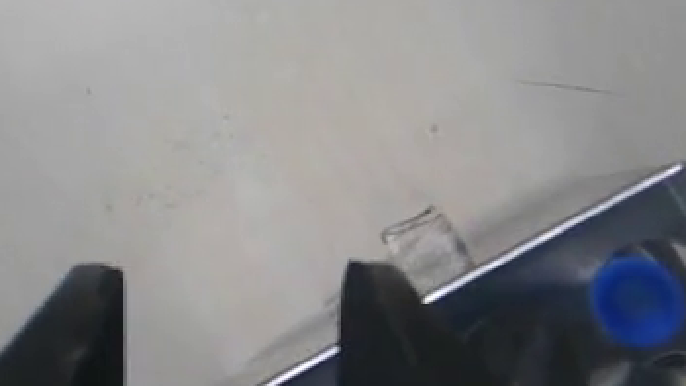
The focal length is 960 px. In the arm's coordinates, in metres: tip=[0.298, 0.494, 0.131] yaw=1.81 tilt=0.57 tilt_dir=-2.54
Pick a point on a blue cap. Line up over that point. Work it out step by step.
Blue cap: pixel (636, 290)
Going straight down, the gripper lands at: (338, 285)
Gap right in the picture: about 0.051 m
Gap up in the picture: about 0.006 m
Picture right, in the arm's axes = (cos(yaw), sin(yaw)) = (cos(1.81), sin(1.81)) = (-0.237, 0.972)
Picture up, in the arm's axes = (-sin(yaw), cos(yaw)) = (-0.972, -0.237)
Move = gap right * picture right + gap up * picture up = 0.051 * (-0.237, 0.972) + 0.006 * (-0.972, -0.237) = (-0.018, 0.048) m
Goal = tip + move = (0.298, 0.494) + (-0.018, 0.048) = (0.280, 0.542) m
Length of the move = sqrt((-0.018)^2 + 0.048^2) = 0.051 m
Lined up before the move (within 0.02 m)? 0.051 >= 0.02, so no
